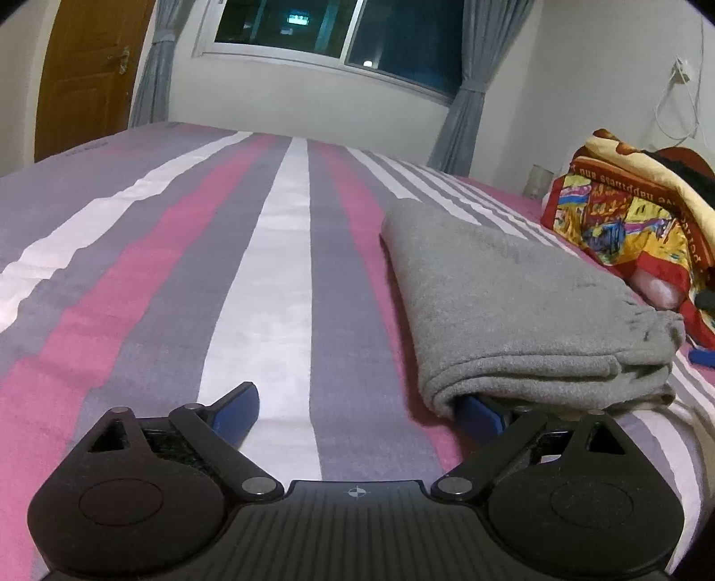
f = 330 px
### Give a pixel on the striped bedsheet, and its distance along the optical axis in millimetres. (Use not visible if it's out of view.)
(268,268), 225 millimeters

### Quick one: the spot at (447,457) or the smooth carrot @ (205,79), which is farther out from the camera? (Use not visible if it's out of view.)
not visible

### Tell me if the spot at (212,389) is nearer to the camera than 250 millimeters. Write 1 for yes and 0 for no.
1

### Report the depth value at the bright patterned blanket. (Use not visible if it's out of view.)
655 millimeters

